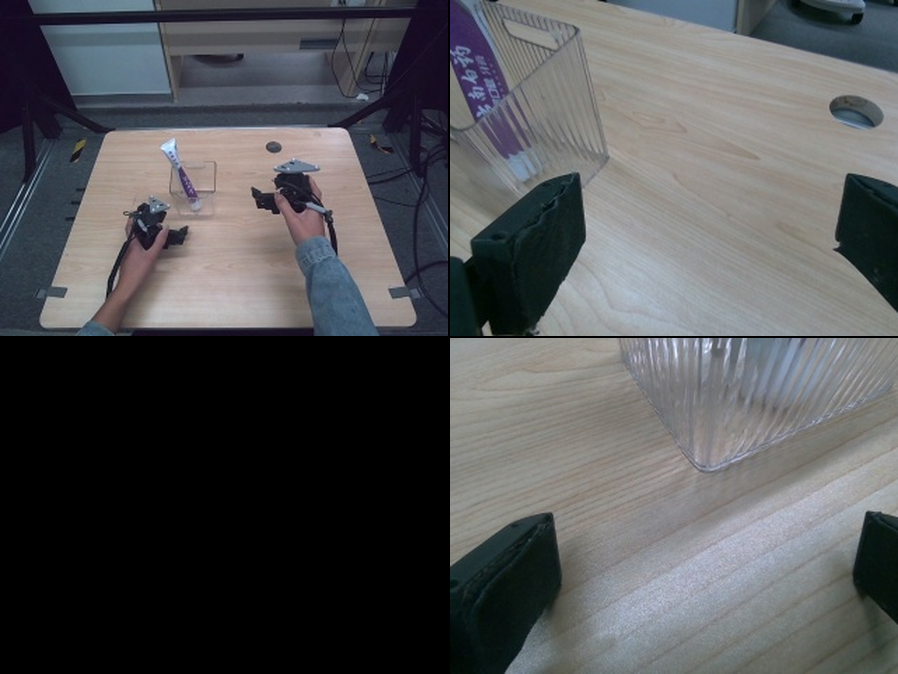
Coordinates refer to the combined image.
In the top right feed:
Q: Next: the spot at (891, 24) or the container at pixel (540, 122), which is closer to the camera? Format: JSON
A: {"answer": "container at pixel (540, 122)"}
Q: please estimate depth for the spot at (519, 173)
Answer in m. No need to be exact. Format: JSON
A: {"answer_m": 0.19}
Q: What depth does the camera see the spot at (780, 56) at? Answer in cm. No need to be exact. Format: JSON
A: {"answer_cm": 36}
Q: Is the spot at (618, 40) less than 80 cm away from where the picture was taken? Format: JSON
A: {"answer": true}
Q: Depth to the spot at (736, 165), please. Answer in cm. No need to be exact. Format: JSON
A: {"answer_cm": 26}
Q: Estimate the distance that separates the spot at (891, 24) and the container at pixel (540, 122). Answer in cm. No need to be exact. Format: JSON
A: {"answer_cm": 189}
